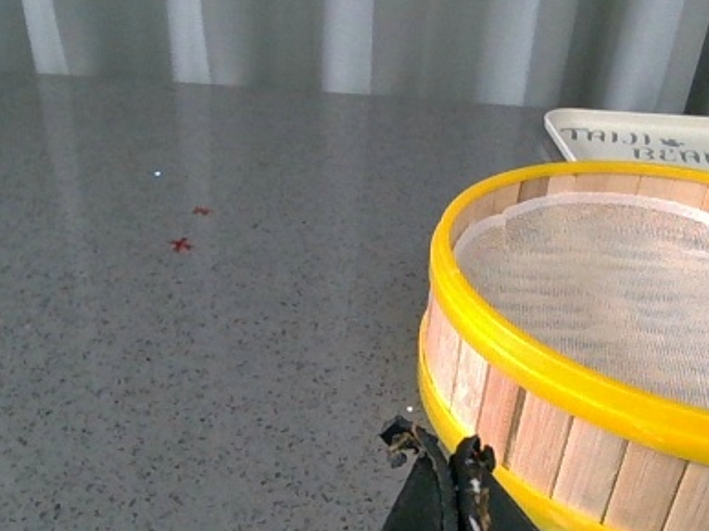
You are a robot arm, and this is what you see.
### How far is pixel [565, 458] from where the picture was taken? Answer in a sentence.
Pixel [565, 458] lies at roughly 0.23 metres from the camera.

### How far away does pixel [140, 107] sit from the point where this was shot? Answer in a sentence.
Looking through the camera, pixel [140, 107] is about 0.67 metres away.

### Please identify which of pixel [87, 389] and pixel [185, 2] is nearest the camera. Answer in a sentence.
In the comparison between pixel [87, 389] and pixel [185, 2], the closer to the camera is pixel [87, 389].

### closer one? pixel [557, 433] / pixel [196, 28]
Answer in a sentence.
Between pixel [557, 433] and pixel [196, 28], the one more in the foreground is pixel [557, 433].

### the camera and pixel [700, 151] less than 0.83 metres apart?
Yes.

